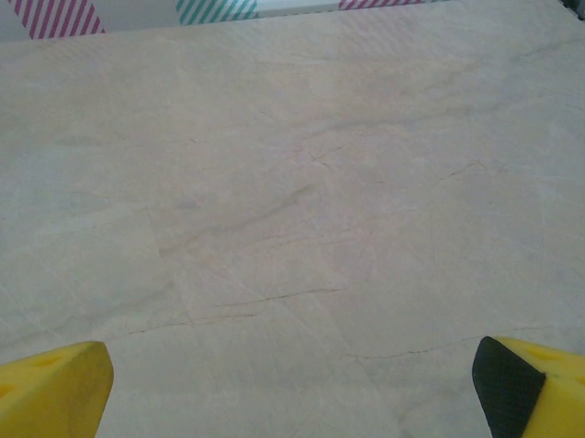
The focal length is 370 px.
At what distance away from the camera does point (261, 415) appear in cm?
14.3

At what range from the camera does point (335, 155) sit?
0.235m

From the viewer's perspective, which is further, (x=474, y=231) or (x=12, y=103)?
(x=12, y=103)

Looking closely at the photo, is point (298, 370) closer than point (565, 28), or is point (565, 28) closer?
point (298, 370)

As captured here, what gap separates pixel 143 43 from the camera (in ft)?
1.186

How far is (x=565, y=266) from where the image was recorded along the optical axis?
0.174m

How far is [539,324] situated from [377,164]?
0.118 meters

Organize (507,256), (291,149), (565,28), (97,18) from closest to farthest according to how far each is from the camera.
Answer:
(507,256), (291,149), (565,28), (97,18)

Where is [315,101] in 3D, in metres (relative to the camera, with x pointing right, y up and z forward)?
(0.017, 0.088, 0.274)

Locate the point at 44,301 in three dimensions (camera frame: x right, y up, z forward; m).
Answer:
(-0.127, -0.042, 0.183)

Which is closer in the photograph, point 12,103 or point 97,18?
point 12,103

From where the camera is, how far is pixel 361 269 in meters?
0.181

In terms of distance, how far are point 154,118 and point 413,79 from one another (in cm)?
20.2

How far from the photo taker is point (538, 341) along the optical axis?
0.502 feet

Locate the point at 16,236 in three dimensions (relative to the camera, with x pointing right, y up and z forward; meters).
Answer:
(-0.164, -0.010, 0.212)

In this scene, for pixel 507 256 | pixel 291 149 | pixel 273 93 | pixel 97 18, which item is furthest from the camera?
pixel 97 18

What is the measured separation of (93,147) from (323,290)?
7.84 inches

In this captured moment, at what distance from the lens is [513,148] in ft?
0.744

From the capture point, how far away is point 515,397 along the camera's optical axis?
0.078m

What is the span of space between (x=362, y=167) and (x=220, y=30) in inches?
9.50

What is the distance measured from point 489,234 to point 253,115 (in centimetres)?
17.5

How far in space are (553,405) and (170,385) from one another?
136 millimetres

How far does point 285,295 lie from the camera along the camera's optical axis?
175mm
